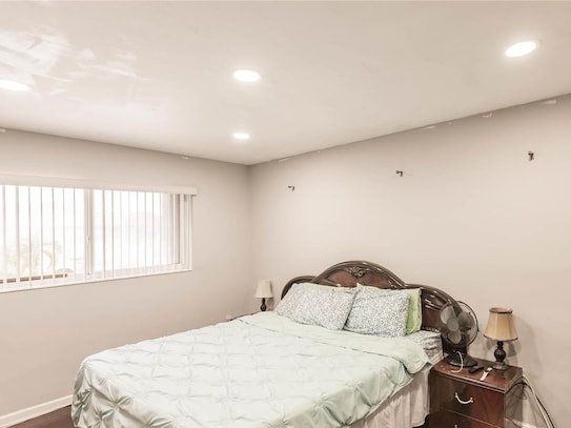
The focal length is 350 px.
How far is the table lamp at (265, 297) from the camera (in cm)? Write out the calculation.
Edge pixels: (262, 279), (265, 311)
True size: about 38.5 cm
Size in pixels = sqrt((265 - 262)^2 + (311 - 279)^2) = 32 px
Distance from the camera = focal length * true size / size in pixels = 350 * 38.5 / 32 = 421.1 cm
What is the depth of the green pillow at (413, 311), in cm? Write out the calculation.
Edge pixels: (412, 288), (414, 332)
True size: about 37.3 cm
Size in pixels = sqrt((414 - 412)^2 + (332 - 288)^2) = 44 px
Distance from the camera = focal length * true size / size in pixels = 350 * 37.3 / 44 = 296.7 cm
